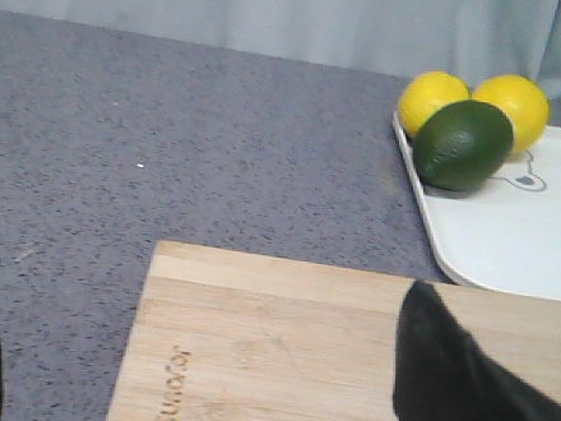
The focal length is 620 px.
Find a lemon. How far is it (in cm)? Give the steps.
Location: (432, 89)
Opposite edges: (399, 117), (456, 77)
Apparent size = sqrt((456 - 399)**2 + (117 - 77)**2) = 70 px
True size ~ 6.0 cm
Depth = focal length * true size / apparent size = 620 * 6.0 / 70 = 53.1 cm
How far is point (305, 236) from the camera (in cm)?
43.1
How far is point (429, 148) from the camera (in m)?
0.48
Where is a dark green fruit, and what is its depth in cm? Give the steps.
Location: (463, 143)
Opposite edges: (424, 182), (498, 108)
Apparent size = sqrt((498 - 424)**2 + (182 - 108)**2) = 105 px
True size ~ 7.7 cm
Depth = focal length * true size / apparent size = 620 * 7.7 / 105 = 45.5 cm
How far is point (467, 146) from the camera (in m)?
0.46
